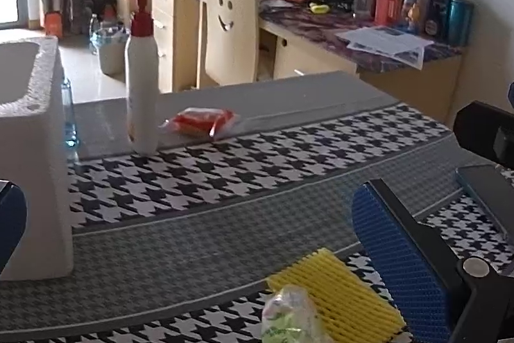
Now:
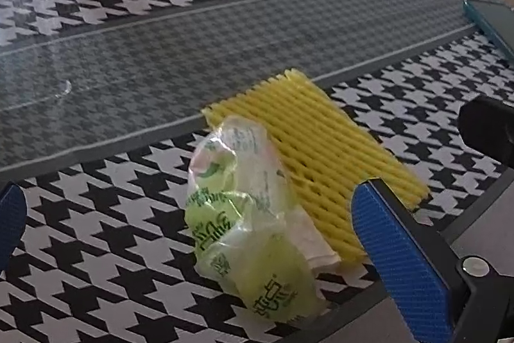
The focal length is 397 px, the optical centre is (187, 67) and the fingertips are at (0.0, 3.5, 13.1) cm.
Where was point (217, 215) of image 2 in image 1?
[282, 340]
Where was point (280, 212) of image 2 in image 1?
[317, 337]
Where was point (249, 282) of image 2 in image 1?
out of view
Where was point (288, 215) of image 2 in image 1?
[321, 338]
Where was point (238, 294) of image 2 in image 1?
out of view
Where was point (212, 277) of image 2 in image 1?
out of view
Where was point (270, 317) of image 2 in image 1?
out of view
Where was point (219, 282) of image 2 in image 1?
out of view
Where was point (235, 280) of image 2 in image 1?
out of view
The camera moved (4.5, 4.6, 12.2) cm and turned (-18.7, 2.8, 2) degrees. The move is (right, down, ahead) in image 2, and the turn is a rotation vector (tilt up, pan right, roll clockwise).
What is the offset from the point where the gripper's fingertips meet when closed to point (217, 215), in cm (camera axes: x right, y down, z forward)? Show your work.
In image 1: (282, 340)
Lens distortion: too large to triangulate
Depth by eye ≈ 14.1 cm
Right of the camera ≈ 1.1 cm
Down from the camera ≈ 5.5 cm
Offset = (right, down, depth) - fingertips = (1.1, 5.5, 14.1) - (0.0, 3.5, 13.1) = (1.1, 2.0, 1.0) cm
Is that point where the fingertips would close? no
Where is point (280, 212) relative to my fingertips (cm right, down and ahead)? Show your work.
In image 1: (317, 337)
Lens distortion: too large to triangulate
Depth by eye ≈ 13.3 cm
Right of the camera ≈ 3.3 cm
Down from the camera ≈ 5.2 cm
Offset = (right, down, depth) - fingertips = (3.3, 5.2, 13.3) - (0.0, 3.5, 13.1) = (3.3, 1.7, 0.2) cm
Is that point where the fingertips would close? maybe
